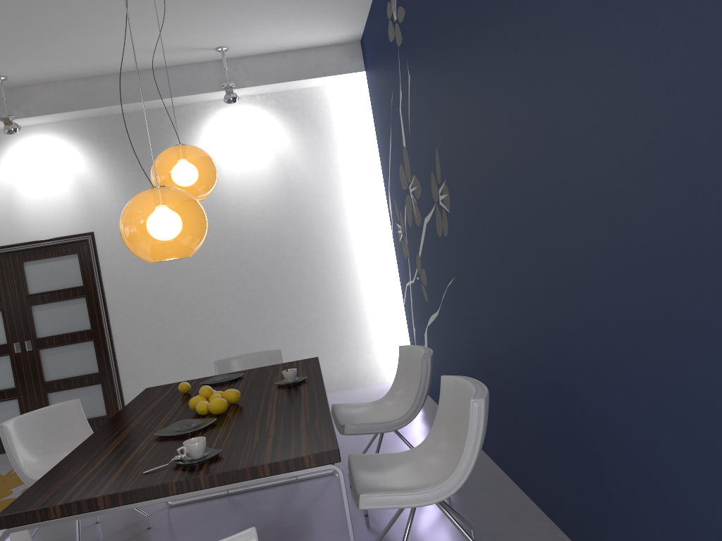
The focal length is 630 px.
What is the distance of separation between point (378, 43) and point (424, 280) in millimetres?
2055

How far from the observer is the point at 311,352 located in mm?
6576

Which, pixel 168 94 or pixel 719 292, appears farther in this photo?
pixel 168 94

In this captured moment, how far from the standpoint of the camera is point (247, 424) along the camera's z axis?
2.66 m

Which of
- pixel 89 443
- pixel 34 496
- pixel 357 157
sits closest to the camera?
pixel 34 496

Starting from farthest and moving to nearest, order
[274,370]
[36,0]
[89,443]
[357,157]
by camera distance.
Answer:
[357,157] → [36,0] → [274,370] → [89,443]

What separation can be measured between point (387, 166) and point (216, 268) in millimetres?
2056

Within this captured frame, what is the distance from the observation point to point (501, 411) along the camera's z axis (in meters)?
3.54

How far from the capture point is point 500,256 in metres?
3.11

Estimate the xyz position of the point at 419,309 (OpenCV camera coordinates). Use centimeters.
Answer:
(52, 35, 552)

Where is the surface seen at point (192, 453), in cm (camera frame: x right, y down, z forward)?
(-60, 65, 223)

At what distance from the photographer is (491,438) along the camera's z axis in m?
3.86

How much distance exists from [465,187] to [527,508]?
1.73m

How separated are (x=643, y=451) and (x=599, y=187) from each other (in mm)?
863

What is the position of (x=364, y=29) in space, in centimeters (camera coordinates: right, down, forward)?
(4, -227, 590)

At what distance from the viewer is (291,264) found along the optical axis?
21.4 feet

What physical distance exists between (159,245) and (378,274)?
168 inches

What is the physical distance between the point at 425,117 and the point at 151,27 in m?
2.52

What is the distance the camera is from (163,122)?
6.38 meters

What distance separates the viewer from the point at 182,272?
6.43 m

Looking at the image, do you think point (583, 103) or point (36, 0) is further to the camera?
point (36, 0)

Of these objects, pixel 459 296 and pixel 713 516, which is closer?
pixel 713 516

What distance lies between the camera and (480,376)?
3.86 metres
